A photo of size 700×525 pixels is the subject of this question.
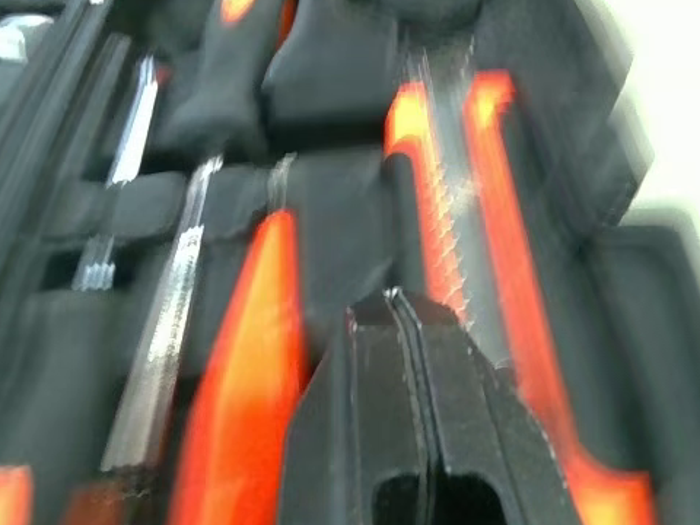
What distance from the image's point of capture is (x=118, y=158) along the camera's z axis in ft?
0.44

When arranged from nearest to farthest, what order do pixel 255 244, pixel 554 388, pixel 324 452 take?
pixel 324 452 → pixel 554 388 → pixel 255 244

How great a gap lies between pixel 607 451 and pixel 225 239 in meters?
0.07

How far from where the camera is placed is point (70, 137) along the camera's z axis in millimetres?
134

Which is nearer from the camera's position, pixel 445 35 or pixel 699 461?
pixel 699 461

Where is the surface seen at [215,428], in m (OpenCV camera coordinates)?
(-0.020, 0.024, 0.082)

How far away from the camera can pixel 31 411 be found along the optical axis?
9.2 cm

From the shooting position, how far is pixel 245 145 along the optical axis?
133 millimetres

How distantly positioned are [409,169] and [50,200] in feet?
0.25

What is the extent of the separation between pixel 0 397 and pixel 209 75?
8.8 centimetres

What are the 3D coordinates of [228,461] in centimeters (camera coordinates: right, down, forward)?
(-1.7, 2.8, 7.8)

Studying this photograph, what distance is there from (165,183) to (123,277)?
0.03 m

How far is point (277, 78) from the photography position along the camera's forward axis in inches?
5.61

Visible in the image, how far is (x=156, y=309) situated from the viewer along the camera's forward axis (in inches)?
3.99

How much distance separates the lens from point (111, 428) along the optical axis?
89 mm

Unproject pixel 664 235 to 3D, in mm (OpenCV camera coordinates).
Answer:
(52, -4, 95)

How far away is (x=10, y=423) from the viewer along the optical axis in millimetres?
91

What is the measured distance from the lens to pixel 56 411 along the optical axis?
0.09 metres

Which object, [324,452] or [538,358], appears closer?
[324,452]

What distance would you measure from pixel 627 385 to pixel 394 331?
3.6cm

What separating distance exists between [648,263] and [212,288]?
0.243 feet

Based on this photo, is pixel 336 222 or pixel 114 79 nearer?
pixel 336 222

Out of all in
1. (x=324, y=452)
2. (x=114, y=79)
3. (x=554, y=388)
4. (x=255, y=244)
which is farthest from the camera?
(x=114, y=79)
